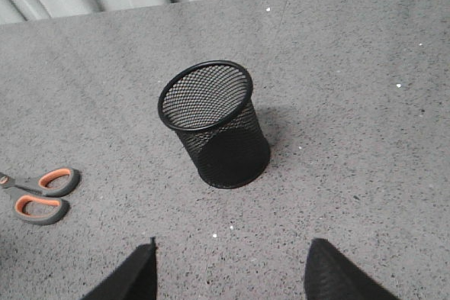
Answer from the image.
Centering the tool tip on the bucket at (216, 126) calls for a sideways translation of 1.2 centimetres to the left.
The lateral shift required before the jaws line up with the scissors is 22.9 centimetres to the left.
The scissors lie ahead of the gripper tips, along the gripper axis, by 32.0 centimetres.
